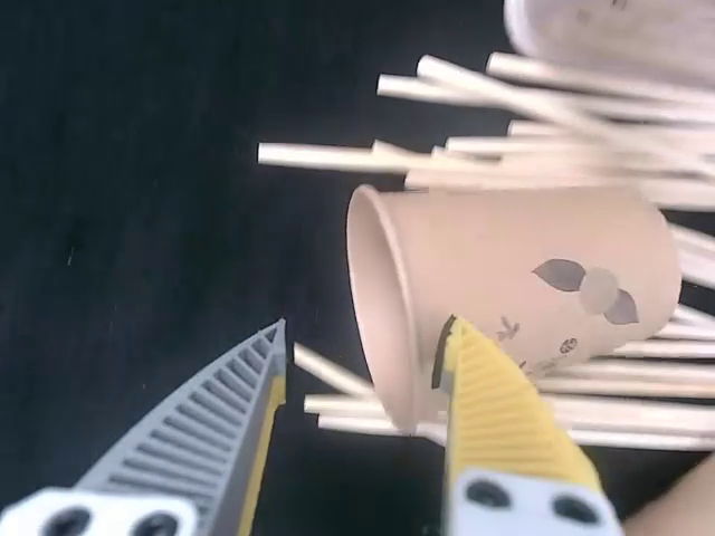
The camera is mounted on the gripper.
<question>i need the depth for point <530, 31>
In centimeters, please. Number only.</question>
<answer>18.1</answer>
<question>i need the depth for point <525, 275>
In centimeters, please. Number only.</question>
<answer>15.4</answer>
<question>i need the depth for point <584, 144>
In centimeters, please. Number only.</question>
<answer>19.3</answer>
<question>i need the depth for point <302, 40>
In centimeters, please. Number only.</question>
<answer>17.7</answer>
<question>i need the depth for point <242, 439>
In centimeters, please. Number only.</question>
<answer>9.2</answer>
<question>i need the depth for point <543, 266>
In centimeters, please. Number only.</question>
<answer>15.6</answer>
